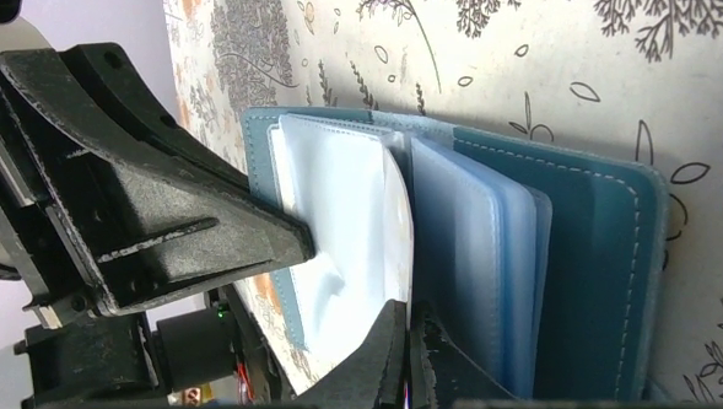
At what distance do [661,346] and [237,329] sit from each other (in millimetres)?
394

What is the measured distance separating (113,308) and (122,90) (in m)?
0.085

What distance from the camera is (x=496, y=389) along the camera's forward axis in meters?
0.079

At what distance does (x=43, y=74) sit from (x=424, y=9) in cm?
13.8

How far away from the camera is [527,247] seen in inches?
3.81

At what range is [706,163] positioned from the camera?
0.080 meters

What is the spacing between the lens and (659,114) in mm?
86

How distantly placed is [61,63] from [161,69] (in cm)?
46.4

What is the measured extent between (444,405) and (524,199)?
0.041 m

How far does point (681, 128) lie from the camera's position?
83 mm

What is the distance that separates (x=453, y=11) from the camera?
133 mm

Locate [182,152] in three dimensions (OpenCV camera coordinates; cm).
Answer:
(-6.7, -1.9, 21.0)

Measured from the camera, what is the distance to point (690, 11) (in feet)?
0.260

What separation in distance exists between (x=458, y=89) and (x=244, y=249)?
0.105m

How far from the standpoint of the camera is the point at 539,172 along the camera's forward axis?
10.6 centimetres

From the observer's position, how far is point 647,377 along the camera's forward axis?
9.5cm

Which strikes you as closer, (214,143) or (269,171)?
(269,171)

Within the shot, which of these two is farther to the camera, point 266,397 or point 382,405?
point 266,397

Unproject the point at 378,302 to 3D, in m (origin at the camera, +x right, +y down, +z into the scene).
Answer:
(0.006, 0.032, 0.171)

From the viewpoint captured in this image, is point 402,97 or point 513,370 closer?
point 513,370

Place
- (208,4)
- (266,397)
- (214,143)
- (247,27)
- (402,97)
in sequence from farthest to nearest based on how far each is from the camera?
(214,143) > (266,397) > (208,4) > (247,27) > (402,97)

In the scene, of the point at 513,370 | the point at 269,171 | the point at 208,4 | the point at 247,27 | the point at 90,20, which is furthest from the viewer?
the point at 90,20

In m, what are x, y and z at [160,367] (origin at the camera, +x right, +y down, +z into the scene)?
(-0.157, 0.129, 0.423)
